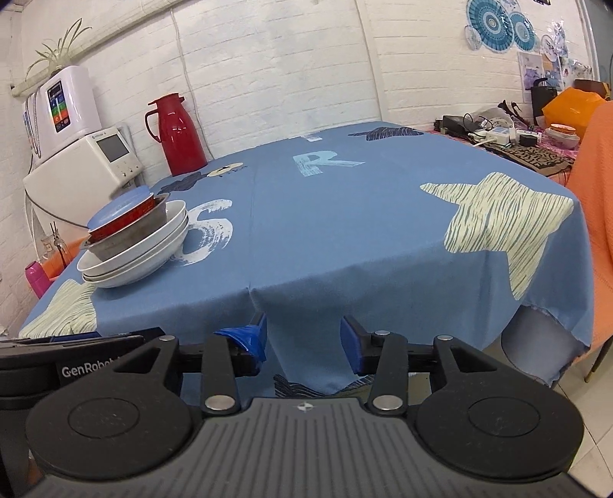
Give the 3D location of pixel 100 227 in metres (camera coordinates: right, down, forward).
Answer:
(-0.247, -0.027, 0.279)

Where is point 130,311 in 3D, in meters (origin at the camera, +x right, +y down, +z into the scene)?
(-0.186, 0.065, 0.257)

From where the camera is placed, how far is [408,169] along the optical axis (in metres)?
0.431

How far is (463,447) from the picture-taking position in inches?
1.52

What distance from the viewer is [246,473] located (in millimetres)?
37

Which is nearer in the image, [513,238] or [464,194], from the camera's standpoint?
[513,238]

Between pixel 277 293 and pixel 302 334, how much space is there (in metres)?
0.050

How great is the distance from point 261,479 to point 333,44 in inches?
45.17

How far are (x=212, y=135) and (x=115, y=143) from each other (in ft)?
1.241

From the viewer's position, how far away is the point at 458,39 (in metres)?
0.850

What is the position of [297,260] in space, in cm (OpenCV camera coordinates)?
(-0.8, 1.0, 27.4)

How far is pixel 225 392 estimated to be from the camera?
0.060 meters

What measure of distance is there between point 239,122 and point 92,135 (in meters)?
0.542

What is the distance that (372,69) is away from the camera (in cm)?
91.4

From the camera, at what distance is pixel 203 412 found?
5.3 centimetres

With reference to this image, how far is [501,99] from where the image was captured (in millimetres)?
993

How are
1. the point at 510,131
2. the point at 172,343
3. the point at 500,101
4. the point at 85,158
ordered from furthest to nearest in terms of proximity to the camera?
the point at 500,101 → the point at 510,131 → the point at 85,158 → the point at 172,343

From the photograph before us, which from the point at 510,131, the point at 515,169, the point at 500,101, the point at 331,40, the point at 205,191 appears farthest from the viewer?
the point at 500,101

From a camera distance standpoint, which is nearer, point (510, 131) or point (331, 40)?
point (510, 131)

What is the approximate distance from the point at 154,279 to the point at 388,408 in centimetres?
31.8

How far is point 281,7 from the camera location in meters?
0.759

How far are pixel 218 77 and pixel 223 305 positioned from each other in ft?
3.112

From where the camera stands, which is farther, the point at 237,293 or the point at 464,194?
the point at 464,194
